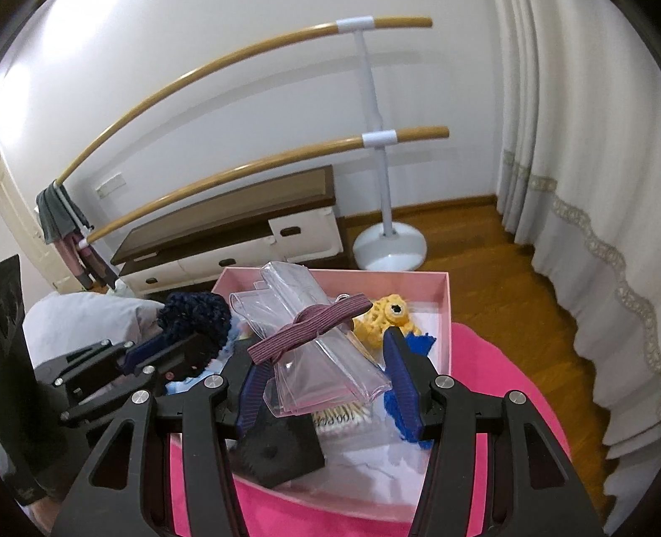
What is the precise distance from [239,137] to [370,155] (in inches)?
25.14

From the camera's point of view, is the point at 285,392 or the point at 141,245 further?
the point at 141,245

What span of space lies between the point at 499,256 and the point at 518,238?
14.4 cm

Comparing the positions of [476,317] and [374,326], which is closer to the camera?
[374,326]

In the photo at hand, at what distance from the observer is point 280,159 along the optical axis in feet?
2.83

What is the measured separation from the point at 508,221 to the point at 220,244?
1.46m

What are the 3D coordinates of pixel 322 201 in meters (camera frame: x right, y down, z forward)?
(-0.032, -0.266, 1.009)

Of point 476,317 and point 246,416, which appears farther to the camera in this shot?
point 476,317

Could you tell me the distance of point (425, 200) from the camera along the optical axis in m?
1.37

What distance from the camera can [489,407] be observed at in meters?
0.06

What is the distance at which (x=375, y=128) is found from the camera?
0.85m

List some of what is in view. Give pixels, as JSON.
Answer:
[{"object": "mauve elastic band", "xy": [309, 328]}]

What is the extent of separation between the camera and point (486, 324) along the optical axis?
89.8 centimetres

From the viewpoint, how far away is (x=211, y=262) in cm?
120.5

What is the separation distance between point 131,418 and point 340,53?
3.935ft

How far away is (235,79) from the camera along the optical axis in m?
0.85

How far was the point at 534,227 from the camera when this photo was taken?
94.4 centimetres

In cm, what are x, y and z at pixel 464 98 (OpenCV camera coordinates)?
(64.6, -81.2, 91.8)
